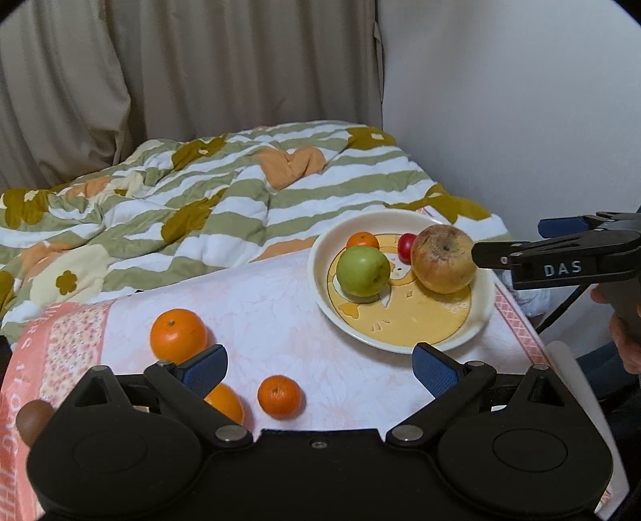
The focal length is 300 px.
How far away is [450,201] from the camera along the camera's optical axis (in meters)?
0.573

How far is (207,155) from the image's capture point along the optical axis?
3.297 feet

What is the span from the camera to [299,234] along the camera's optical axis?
65.5 centimetres

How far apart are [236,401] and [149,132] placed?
1343 mm

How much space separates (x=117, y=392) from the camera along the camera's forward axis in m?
0.070

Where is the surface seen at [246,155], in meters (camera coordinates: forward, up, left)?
(0.921, 0.413, 0.246)

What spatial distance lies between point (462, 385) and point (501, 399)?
0.021 metres

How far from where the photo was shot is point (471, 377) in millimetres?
87

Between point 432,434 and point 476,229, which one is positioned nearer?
point 432,434

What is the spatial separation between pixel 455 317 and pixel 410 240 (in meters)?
0.102

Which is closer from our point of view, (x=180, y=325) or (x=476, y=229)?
(x=180, y=325)

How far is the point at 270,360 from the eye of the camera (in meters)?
0.270

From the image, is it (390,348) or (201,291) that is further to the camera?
(201,291)

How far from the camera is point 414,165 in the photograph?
848mm

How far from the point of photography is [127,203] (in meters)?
0.750

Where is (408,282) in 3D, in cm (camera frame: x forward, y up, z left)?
(32.2, -0.4, -9.7)

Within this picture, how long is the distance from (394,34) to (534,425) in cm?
133.0

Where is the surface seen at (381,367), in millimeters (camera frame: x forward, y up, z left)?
(262, -81, -56)

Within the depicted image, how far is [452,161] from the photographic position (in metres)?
0.906

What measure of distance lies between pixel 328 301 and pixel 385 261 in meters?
0.067

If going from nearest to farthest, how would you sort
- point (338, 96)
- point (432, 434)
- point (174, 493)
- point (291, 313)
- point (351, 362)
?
point (174, 493)
point (432, 434)
point (351, 362)
point (291, 313)
point (338, 96)

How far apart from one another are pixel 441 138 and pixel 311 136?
1.577ft

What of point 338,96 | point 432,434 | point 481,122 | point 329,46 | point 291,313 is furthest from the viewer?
point 338,96
